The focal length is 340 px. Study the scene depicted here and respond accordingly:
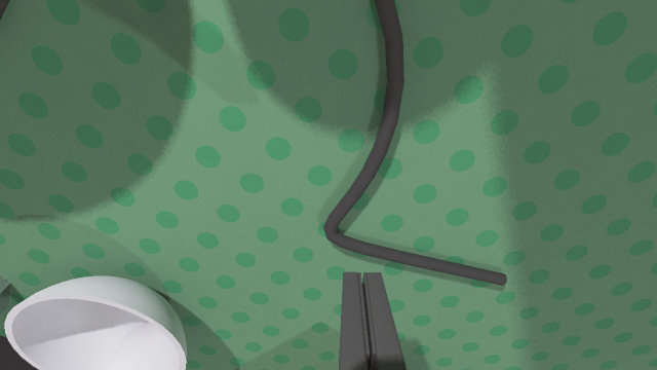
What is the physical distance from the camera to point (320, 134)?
134 mm

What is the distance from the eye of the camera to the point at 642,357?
0.21 m

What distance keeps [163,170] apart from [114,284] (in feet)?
0.20

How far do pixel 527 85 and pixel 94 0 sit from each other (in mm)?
148

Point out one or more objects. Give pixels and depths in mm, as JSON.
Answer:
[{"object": "bowl", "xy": [98, 327], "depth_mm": 193}]

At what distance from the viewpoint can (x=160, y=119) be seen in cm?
13.2

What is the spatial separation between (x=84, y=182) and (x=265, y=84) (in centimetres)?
9.2

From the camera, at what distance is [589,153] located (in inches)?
5.39

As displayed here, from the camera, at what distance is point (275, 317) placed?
0.641ft

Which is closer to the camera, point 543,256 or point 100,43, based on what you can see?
point 100,43

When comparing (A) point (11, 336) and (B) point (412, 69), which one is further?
(A) point (11, 336)

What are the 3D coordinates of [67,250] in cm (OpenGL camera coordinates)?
(-12.8, -3.2, -16.9)

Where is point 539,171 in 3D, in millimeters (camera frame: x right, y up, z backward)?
(87, 6, -142)

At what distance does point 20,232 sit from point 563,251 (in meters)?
0.26

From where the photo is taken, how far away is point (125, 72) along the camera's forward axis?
0.400 feet

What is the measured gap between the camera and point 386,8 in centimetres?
10.5

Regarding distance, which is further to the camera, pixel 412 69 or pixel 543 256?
pixel 543 256

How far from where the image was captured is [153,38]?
4.56 inches
